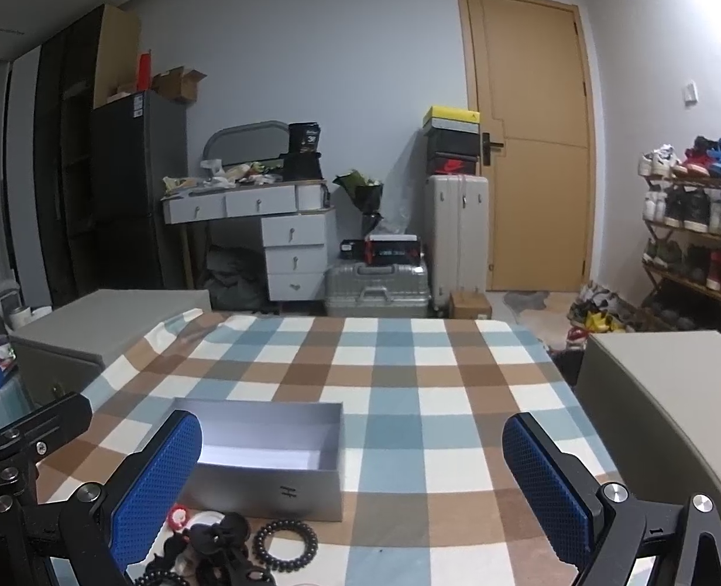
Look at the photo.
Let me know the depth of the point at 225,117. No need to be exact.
Roughly 209 centimetres.
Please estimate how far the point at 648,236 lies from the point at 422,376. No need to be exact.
Roughly 193 centimetres.
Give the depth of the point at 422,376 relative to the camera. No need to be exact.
Roughly 50 centimetres.
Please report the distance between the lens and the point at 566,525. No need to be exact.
Roughly 6 centimetres.
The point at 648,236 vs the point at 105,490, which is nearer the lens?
The point at 105,490.
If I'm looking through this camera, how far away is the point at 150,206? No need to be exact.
Roughly 180 centimetres.
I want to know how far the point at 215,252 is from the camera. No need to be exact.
Roughly 210 centimetres.
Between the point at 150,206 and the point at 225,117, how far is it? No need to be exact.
Roughly 79 centimetres.
